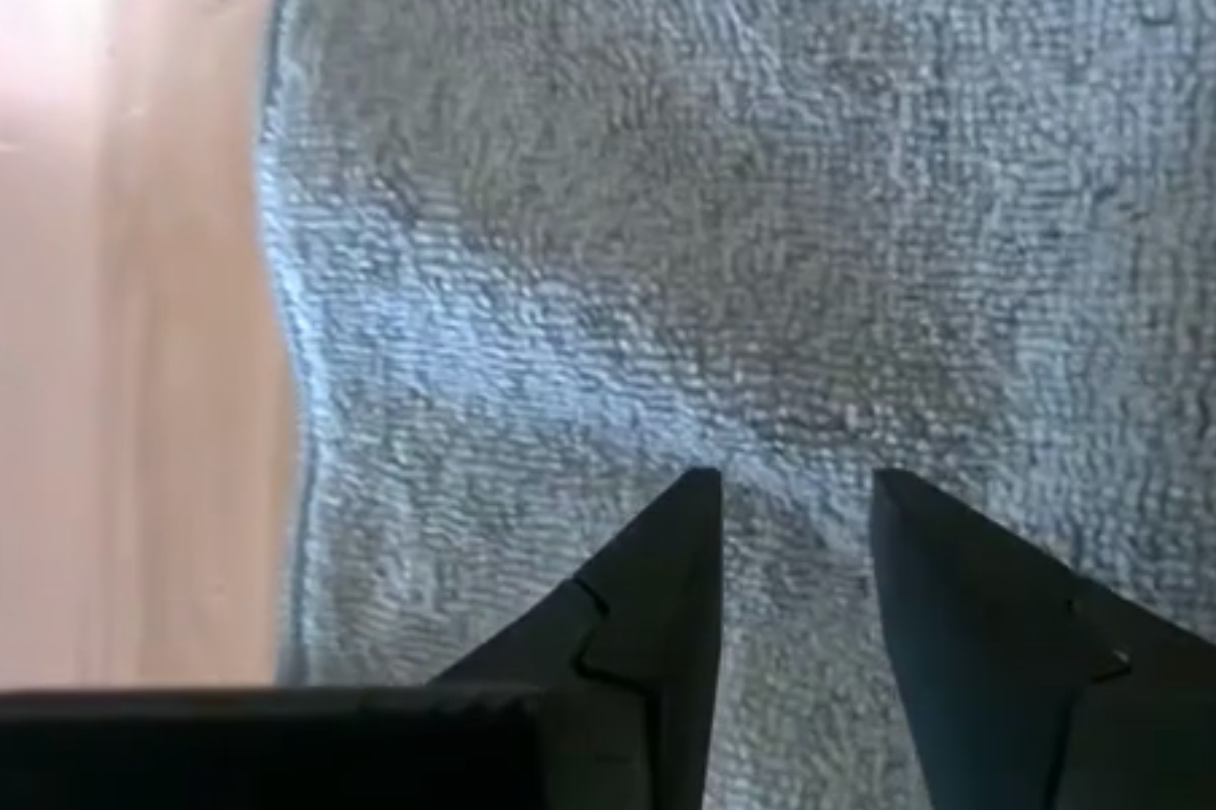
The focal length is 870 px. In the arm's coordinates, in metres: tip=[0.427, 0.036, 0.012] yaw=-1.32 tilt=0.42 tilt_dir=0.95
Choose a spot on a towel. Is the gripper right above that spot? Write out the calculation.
Towel: at (781, 162)
Spot straight below the gripper: (835, 487)
Error right in the picture ≈ -0.008 m
Error up in the picture ≈ 0.048 m
Picture right, in the arm's axes = (cos(yaw), sin(yaw)) = (cos(-1.32), sin(-1.32)) = (0.248, -0.969)
Picture up, in the arm's axes = (-sin(yaw), cos(yaw)) = (0.969, 0.248)
Move = error right × picture right + error up × picture up = -0.008 × (0.248, -0.969) + 0.048 × (0.969, 0.248) = (0.045, 0.020) m
New position = tip + move = (0.427, 0.036) + (0.045, 0.020) = (0.472, 0.056) m
Distance to move = √(0.045² + 0.020²) = 0.049 m
Lined up (within 0.02 m)? 0.049 ≥ 0.02, so no
